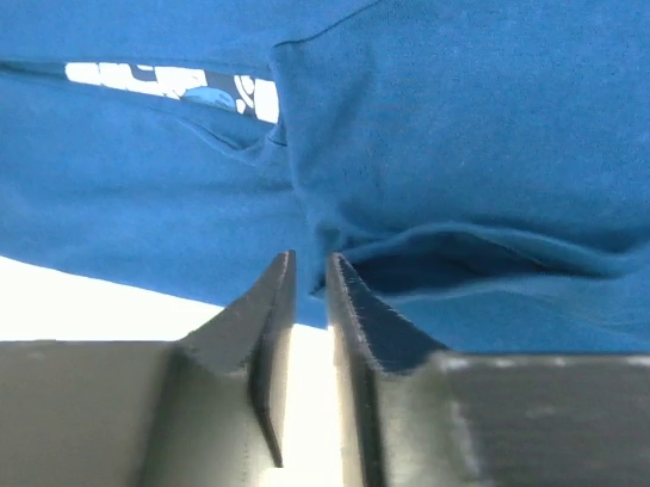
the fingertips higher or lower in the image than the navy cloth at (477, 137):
Lower.
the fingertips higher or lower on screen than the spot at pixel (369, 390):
Higher.
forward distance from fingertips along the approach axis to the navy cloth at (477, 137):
3.9 cm.
